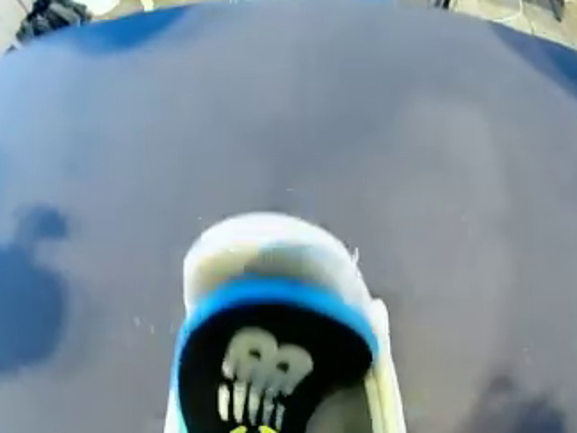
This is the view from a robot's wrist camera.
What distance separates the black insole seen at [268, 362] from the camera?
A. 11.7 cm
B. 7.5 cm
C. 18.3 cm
A.
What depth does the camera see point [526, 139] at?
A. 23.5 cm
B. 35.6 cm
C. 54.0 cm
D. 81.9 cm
A.
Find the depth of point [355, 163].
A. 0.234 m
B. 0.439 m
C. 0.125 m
A.
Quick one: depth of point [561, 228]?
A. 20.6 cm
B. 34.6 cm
A.
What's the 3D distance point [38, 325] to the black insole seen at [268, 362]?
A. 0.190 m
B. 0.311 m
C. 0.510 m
A.
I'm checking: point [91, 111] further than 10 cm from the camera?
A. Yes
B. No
A.
